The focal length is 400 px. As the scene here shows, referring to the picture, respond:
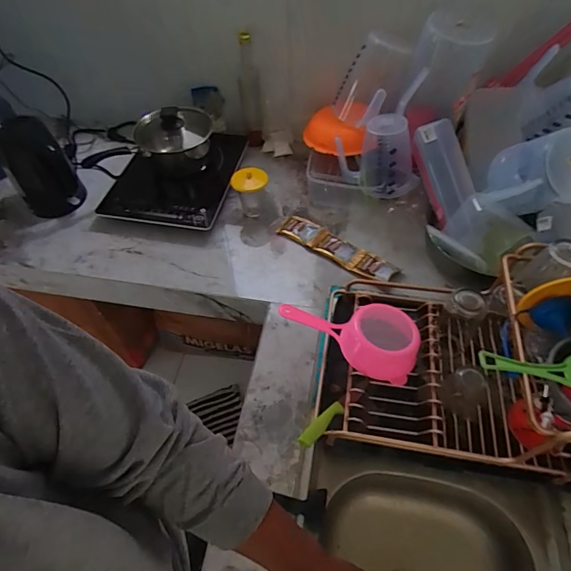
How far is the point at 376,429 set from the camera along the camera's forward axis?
587 millimetres

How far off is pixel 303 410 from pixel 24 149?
2.697 feet

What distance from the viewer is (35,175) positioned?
92.5 cm

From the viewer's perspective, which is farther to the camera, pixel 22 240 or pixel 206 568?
pixel 22 240

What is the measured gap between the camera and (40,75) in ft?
3.655

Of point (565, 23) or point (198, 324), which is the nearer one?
point (565, 23)

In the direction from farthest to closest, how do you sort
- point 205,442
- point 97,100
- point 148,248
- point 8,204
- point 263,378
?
point 97,100, point 8,204, point 148,248, point 263,378, point 205,442

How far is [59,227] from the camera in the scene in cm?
97.1

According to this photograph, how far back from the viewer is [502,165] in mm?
778

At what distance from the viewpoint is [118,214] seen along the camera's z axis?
3.070ft

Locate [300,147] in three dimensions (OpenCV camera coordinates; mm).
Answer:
(42, -401, 1160)

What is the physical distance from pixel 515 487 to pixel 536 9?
34.85 inches

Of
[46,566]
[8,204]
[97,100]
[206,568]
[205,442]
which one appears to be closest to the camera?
[46,566]

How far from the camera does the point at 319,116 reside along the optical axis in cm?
98.1

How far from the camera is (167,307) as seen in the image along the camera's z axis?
91.1 cm

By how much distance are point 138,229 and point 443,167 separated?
0.698m

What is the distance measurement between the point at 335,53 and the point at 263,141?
32.0cm

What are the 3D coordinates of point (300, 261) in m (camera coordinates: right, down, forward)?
(0.034, -0.055, 0.903)

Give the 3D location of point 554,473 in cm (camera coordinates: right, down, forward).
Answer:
(38.2, 26.6, 56.6)

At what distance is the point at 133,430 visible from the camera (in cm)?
33.2

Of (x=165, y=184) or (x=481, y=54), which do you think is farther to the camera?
(x=165, y=184)

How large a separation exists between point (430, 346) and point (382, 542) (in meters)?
0.335

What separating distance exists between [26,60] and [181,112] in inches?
21.05
